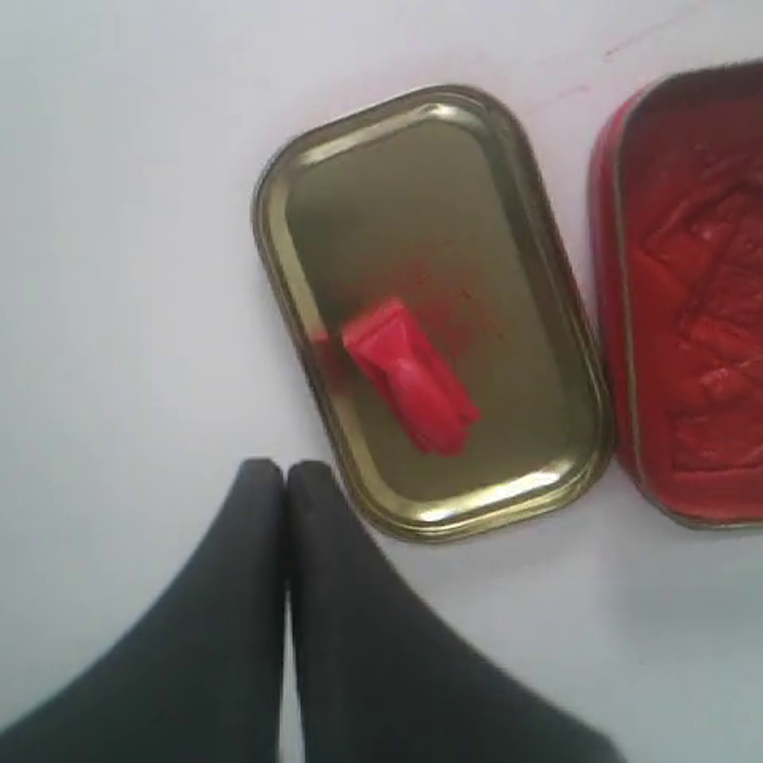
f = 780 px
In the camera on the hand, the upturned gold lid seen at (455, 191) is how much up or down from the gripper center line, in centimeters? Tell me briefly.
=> Estimate: 3.0 cm up.
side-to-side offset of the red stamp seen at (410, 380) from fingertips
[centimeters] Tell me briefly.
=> 4.4 cm to the right or so.
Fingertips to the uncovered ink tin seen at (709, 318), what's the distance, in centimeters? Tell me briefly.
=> My estimate: 19.0 cm.
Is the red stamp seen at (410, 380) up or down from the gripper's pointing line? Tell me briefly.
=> The gripper should go down.
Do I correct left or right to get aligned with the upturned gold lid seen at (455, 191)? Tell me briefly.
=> Right, as far as I can tell.
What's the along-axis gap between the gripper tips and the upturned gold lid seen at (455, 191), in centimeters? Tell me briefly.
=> Roughly 15.1 cm ahead of the tips.
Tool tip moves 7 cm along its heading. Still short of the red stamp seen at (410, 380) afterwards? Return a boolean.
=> true
